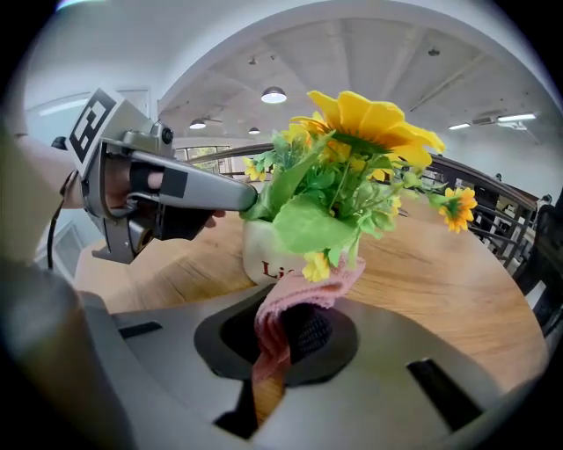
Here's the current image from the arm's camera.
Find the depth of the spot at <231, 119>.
Looks like 421.9 centimeters.
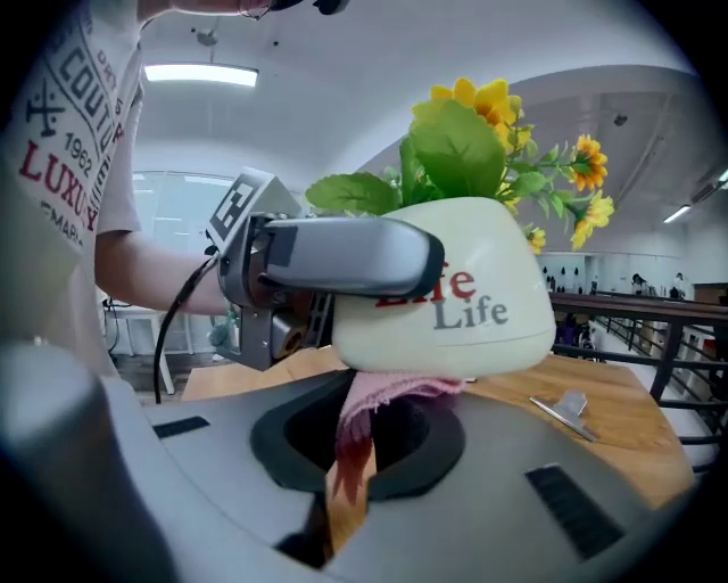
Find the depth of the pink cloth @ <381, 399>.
Looks like 6.1 centimeters.
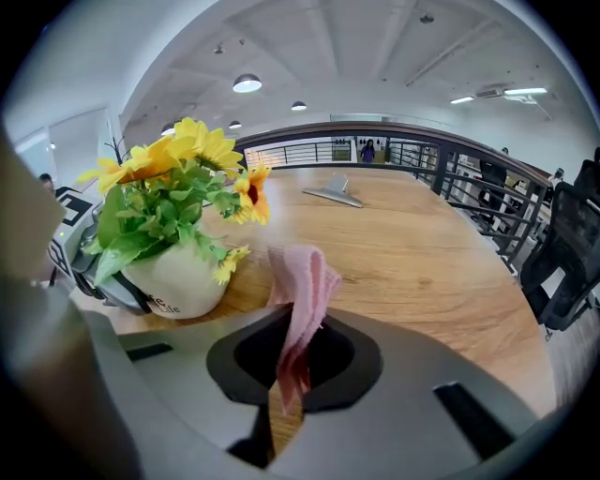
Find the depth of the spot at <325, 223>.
Looks like 24.1 centimeters.
